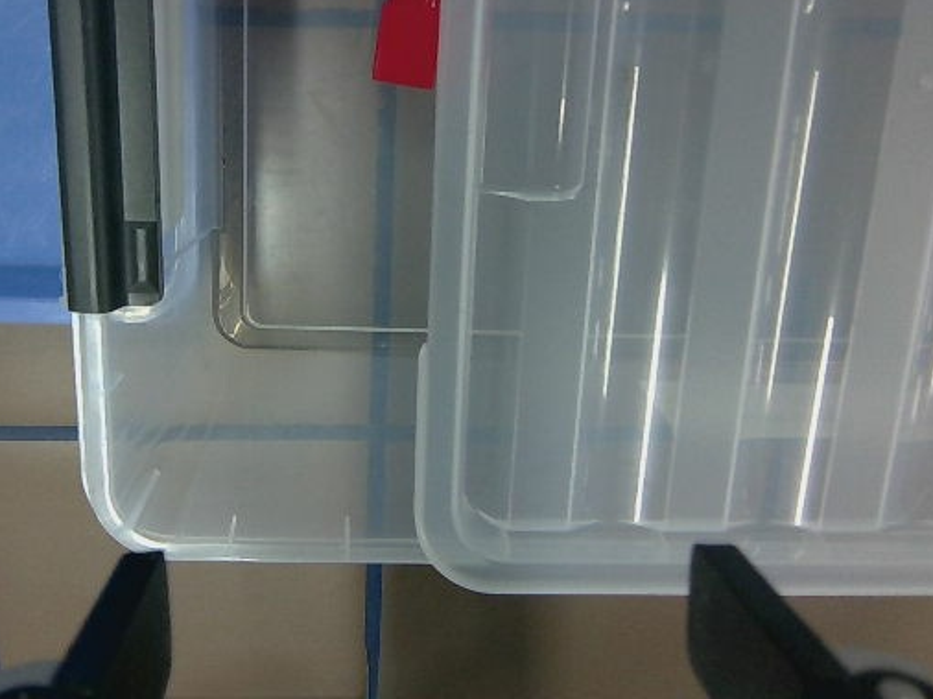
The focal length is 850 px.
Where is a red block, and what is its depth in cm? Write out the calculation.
Pixel: (408, 34)
Endpoints: (380, 22), (437, 28)
Apparent size = √((437 − 380)² + (28 − 22)²) = 57 px
Real size ≈ 2.8 cm
Depth = focal length × real size / apparent size = 850 × 2.8 / 57 = 41.8 cm
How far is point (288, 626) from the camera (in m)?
0.541
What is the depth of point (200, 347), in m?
0.456
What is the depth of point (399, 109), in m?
0.458
